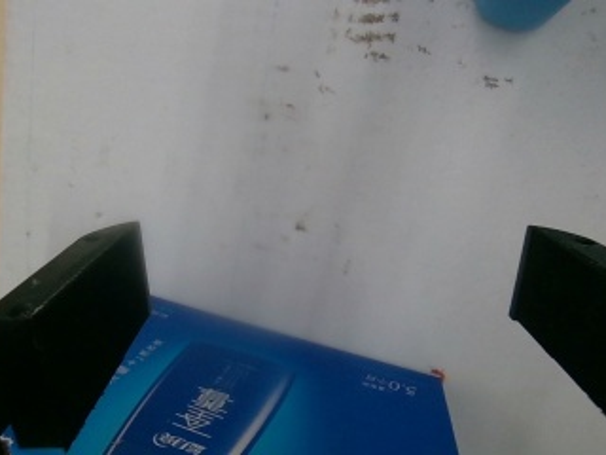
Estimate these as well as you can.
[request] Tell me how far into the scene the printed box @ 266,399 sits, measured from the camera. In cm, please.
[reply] 21.4
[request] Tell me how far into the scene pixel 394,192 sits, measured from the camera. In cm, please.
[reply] 26.2
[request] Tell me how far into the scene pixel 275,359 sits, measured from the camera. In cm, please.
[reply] 25.3
